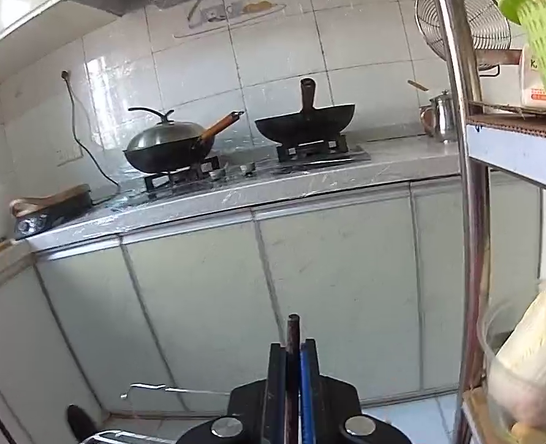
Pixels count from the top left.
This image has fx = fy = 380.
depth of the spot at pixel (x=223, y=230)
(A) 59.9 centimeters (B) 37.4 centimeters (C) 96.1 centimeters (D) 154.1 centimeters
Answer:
C
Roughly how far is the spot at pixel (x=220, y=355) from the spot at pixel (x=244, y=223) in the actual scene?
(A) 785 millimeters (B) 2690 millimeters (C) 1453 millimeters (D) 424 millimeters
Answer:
D
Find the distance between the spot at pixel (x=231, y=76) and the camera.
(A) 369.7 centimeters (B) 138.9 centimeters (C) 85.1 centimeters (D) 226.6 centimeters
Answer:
B
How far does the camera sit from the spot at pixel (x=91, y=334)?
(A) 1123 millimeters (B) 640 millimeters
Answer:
A
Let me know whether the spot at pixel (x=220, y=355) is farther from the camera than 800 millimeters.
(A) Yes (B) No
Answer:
A
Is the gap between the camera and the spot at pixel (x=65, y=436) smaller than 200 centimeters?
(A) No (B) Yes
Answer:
B
